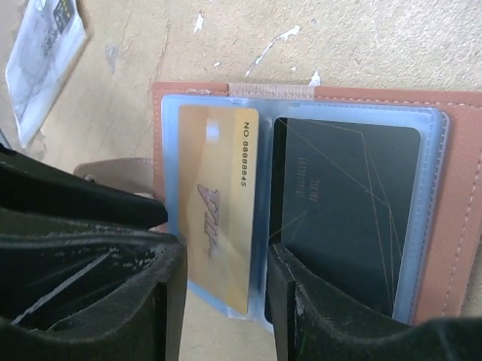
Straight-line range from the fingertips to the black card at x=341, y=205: 5 cm.
